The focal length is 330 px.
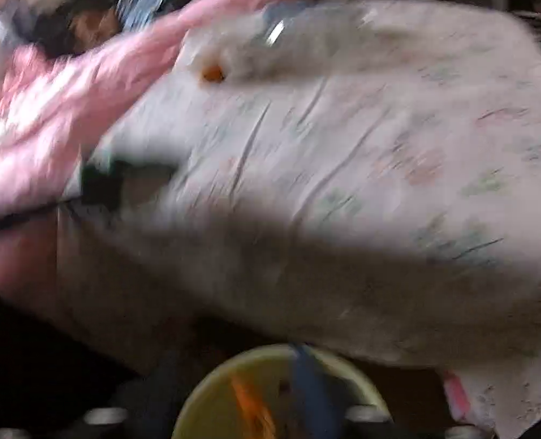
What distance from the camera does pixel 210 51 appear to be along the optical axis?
1.009 ft

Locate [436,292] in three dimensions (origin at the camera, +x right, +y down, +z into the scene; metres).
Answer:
(0.089, 0.035, 0.157)

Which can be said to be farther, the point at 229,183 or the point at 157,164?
the point at 157,164

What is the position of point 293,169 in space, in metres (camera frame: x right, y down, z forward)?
(0.015, -0.033, 0.215)

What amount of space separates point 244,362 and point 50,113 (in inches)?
18.53

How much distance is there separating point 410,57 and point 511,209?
0.226 meters

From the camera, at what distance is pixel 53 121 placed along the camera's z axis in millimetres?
415

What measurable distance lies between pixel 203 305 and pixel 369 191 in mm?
241

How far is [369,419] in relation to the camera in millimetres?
68

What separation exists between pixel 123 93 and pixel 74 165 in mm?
137

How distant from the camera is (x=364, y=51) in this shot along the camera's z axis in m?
0.300

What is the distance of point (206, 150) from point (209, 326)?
40.1 cm

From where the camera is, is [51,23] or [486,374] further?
[51,23]

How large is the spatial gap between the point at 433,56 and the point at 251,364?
0.377 metres

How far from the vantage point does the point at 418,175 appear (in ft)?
0.592

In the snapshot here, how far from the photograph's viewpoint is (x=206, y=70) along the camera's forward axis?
33.9 centimetres

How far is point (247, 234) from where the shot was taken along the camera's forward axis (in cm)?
19.8

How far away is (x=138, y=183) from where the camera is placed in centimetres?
26.6

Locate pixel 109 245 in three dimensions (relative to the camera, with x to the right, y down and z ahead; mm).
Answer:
(-169, 23, 320)

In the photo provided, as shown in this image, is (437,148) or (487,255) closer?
(487,255)

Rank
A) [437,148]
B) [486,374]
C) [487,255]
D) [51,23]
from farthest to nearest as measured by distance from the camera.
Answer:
1. [51,23]
2. [486,374]
3. [437,148]
4. [487,255]

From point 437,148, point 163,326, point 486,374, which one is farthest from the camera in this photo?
point 163,326

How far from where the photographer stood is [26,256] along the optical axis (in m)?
0.303
